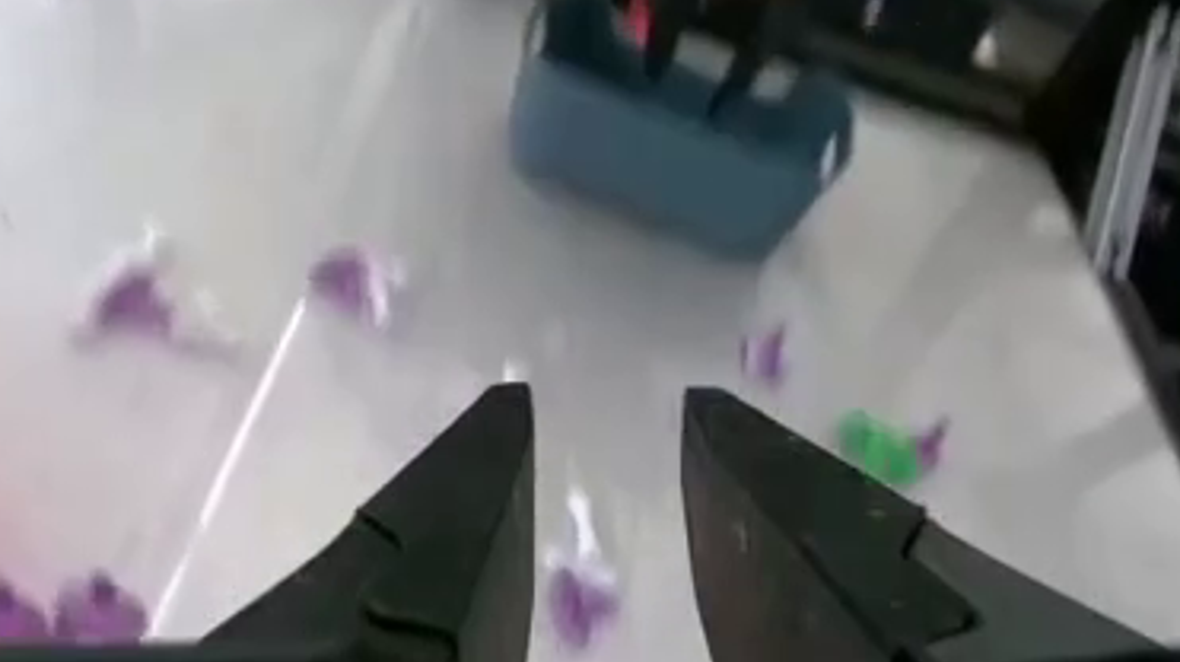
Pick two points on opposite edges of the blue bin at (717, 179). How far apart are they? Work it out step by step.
True span ≈ 13.7 cm
Edges: (523, 65), (825, 185)
Apparent span = √((825 − 523)² + (185 − 65)²) = 325 px
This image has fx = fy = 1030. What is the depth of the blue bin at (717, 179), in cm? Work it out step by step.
Depth = focal length × true span ÷ apparent span = 1030 × 13.7 ÷ 325 = 43.4 cm
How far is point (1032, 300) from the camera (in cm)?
52.0
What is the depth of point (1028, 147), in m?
0.645
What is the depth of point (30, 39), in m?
0.448
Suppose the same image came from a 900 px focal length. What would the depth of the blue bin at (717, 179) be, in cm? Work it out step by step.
Depth = focal length × true span ÷ apparent span = 900 × 13.7 ÷ 325 = 37.9 cm
